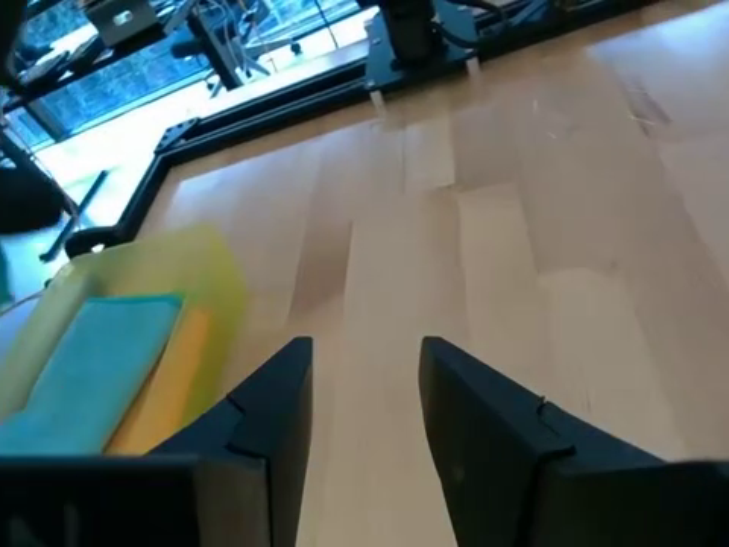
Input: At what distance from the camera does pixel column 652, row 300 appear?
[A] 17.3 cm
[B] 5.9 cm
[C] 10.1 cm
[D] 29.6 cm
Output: [D]
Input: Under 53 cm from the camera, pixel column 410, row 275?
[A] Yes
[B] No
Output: [A]
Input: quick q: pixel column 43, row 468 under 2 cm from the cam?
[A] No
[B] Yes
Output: [A]
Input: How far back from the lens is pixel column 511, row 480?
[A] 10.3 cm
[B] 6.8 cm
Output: [B]
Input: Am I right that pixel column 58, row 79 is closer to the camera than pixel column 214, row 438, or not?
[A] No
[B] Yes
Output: [A]
